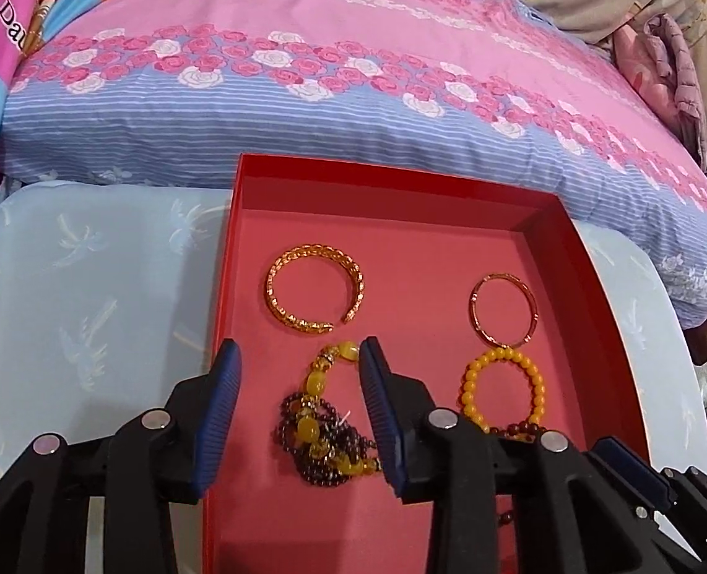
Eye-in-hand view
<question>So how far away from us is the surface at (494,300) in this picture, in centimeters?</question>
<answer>Its depth is about 25.7 centimeters.</answer>
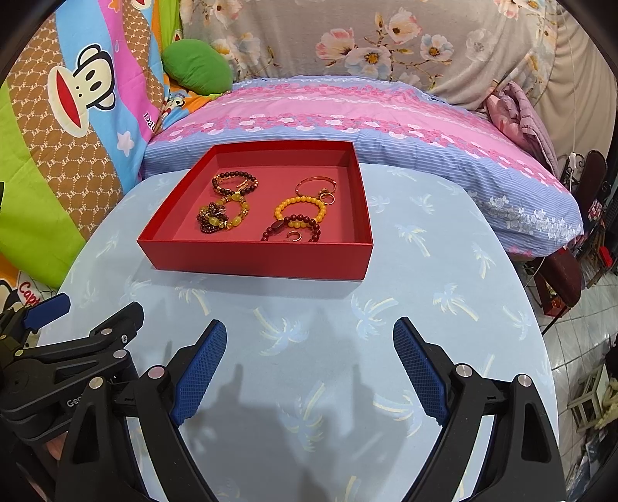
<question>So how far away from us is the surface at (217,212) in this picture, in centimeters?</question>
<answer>Its depth is about 28.5 centimeters.</answer>
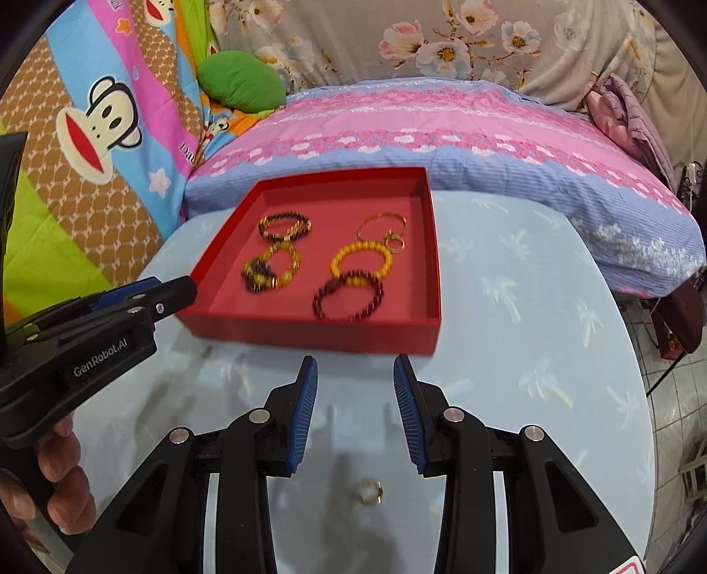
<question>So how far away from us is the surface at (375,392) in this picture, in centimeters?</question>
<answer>Its depth is about 19.9 centimeters.</answer>
